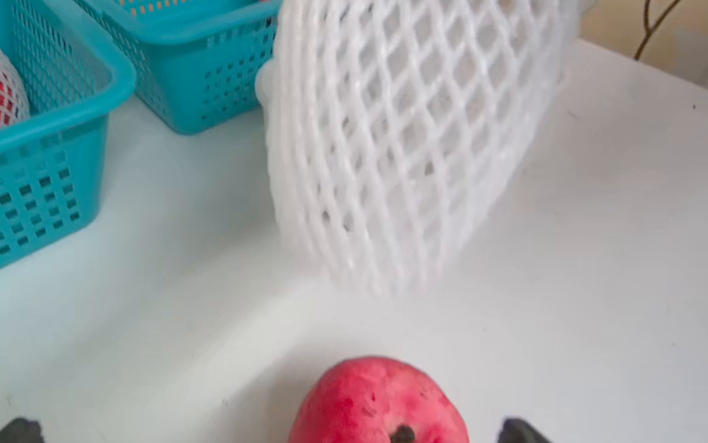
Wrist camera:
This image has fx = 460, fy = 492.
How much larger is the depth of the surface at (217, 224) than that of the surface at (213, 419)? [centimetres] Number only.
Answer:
7.9
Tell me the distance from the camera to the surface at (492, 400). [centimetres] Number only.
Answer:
26.7
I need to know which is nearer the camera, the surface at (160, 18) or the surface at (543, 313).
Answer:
surface at (543, 313)
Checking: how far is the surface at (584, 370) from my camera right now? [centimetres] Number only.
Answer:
29.1
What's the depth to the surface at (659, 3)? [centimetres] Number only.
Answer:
60.2
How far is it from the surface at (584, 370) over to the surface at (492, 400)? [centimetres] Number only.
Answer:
6.1
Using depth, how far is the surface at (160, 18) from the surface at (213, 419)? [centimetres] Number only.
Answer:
42.2
